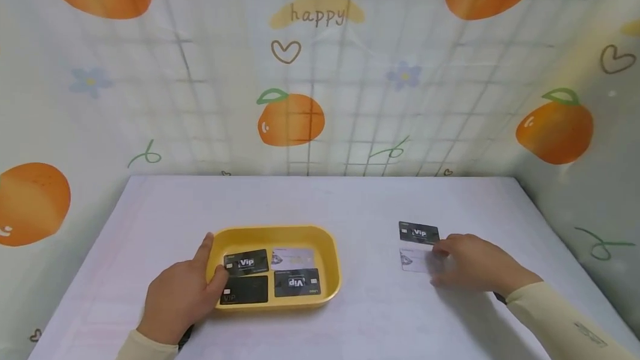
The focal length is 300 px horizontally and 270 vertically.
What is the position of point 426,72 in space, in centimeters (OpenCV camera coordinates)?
(20.6, -23.1, 58.0)

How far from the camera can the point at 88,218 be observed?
672mm

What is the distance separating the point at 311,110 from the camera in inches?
25.58

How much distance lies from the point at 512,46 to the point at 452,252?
43.0cm

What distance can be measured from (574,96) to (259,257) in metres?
0.748

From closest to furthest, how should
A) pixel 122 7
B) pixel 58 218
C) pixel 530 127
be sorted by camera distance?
pixel 122 7, pixel 58 218, pixel 530 127

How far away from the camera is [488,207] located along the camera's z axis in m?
0.727

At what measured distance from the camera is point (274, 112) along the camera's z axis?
63.5cm

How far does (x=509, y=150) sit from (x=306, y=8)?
629mm

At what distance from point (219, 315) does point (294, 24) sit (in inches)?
22.29

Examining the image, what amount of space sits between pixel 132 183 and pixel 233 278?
40.6 centimetres

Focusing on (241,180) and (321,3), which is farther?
(241,180)

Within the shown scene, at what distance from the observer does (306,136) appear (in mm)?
710

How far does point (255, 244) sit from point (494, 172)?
67.6cm

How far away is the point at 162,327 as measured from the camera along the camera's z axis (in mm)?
420

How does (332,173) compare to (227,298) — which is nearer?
(227,298)

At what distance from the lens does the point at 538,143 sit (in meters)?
0.730

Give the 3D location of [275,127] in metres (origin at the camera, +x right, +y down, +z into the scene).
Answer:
(-0.102, -0.134, 0.668)

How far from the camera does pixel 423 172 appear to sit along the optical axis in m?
0.835

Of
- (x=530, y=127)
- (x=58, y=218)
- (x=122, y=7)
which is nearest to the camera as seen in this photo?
(x=122, y=7)

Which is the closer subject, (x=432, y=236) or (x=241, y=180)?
(x=432, y=236)

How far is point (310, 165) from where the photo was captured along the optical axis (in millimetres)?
792

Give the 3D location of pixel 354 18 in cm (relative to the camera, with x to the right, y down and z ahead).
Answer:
(5.9, -30.7, 50.1)
